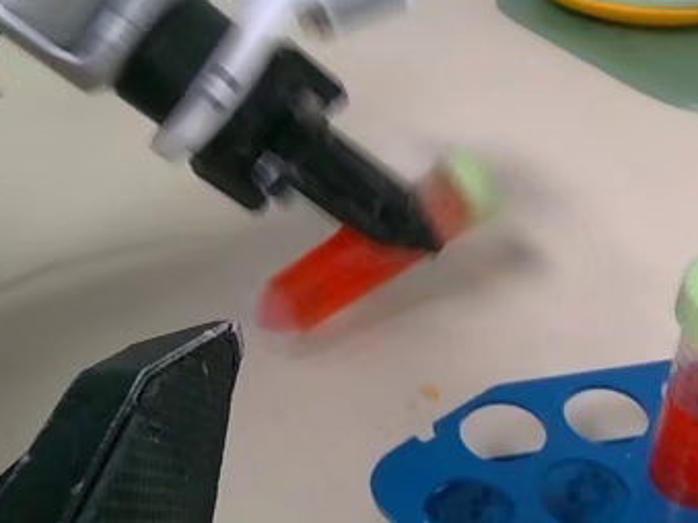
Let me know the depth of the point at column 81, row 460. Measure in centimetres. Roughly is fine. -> 7
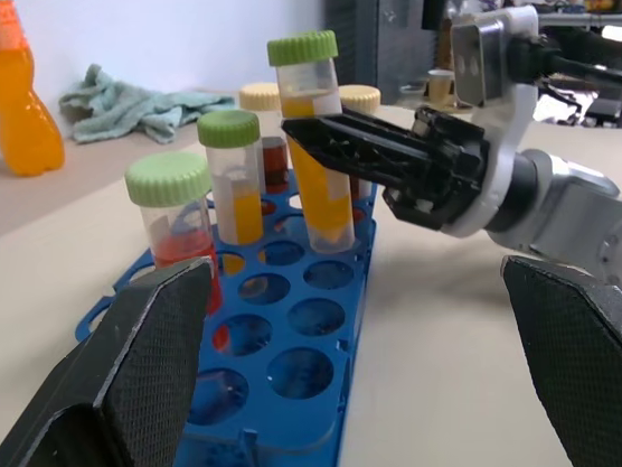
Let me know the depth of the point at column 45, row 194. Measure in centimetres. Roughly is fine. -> 46
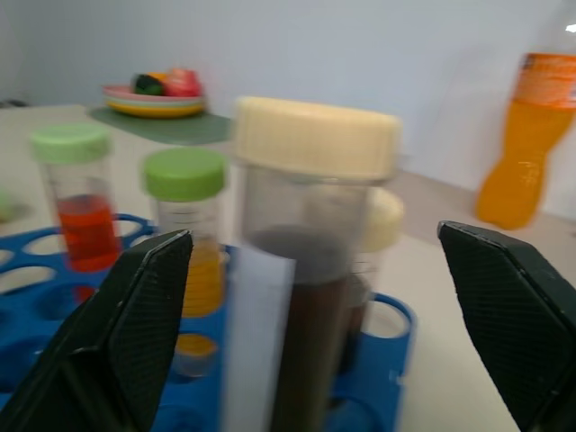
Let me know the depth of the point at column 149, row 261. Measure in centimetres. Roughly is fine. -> 7
